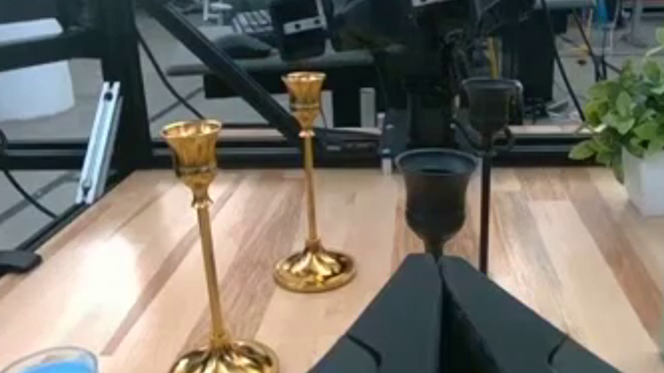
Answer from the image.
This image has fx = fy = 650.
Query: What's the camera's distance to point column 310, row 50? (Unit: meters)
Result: Approximately 0.614 meters.
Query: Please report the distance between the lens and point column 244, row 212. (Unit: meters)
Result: Close to 0.667 meters.
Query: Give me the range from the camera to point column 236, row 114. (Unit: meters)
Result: Looks like 0.905 meters.
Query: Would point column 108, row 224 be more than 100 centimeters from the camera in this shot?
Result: no
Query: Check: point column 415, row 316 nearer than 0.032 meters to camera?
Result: no
